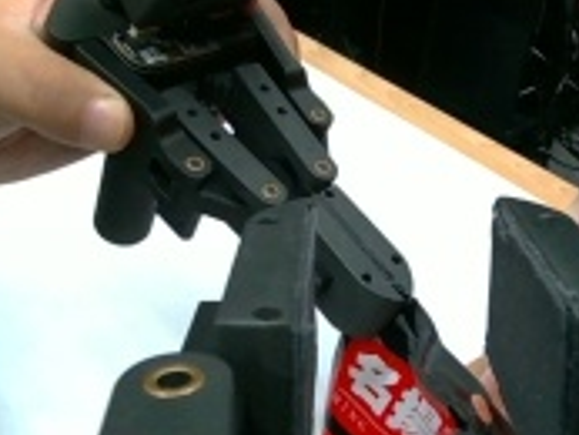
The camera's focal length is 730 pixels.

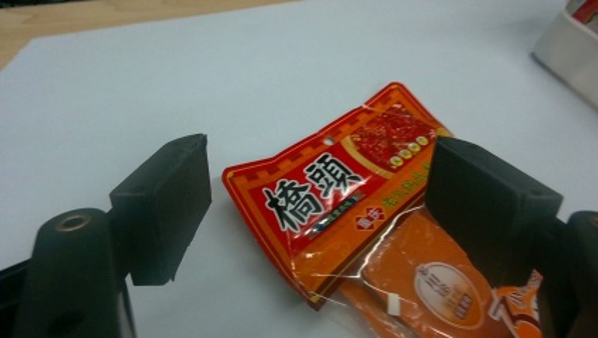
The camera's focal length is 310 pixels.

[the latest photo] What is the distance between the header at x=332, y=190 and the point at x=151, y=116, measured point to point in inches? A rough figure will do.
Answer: 5
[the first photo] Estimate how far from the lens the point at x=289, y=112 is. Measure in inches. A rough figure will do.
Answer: 9
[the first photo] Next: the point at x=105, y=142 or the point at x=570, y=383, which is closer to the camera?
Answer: point at x=570, y=383
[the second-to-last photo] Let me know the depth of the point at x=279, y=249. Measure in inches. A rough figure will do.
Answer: 3
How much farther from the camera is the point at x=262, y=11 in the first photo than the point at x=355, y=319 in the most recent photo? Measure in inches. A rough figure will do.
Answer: 3
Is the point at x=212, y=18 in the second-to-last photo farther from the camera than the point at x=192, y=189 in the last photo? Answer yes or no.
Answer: Yes
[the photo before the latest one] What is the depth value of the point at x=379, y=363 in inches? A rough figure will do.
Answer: 8
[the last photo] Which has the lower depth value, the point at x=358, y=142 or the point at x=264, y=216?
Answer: point at x=264, y=216
